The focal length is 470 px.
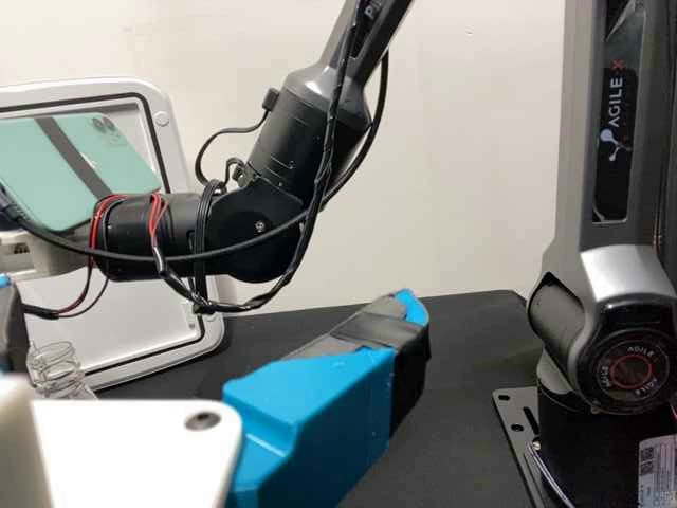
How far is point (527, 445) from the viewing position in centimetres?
38.5

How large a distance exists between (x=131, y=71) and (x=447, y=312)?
55.8 centimetres

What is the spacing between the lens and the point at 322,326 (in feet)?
2.277

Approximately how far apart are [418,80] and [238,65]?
0.834ft

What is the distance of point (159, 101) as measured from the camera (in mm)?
582

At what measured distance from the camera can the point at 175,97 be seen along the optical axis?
2.225 ft

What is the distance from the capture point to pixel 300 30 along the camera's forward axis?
0.655 meters

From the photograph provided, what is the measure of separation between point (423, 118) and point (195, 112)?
1.084ft

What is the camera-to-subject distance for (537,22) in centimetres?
65.7

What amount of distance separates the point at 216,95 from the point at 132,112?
138 millimetres

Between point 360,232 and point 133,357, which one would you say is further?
point 360,232

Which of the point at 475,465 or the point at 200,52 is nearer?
the point at 475,465

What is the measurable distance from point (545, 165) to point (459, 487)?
1.666 feet

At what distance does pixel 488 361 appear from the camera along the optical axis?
53.7 centimetres

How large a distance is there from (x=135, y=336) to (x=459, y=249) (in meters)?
0.483

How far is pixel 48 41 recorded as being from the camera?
652 millimetres

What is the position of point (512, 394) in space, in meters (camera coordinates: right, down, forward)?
(0.168, 0.132, 0.456)

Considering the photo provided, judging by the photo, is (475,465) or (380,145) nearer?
(475,465)

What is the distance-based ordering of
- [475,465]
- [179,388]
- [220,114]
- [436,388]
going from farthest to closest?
1. [220,114]
2. [179,388]
3. [436,388]
4. [475,465]

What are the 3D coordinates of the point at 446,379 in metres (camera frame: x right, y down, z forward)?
(0.120, 0.134, 0.513)

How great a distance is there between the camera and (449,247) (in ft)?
2.419

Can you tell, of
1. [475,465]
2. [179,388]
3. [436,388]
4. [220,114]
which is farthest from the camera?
[220,114]

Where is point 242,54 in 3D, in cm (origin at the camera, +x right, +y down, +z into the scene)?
(-13.0, -28.0, 66.3)
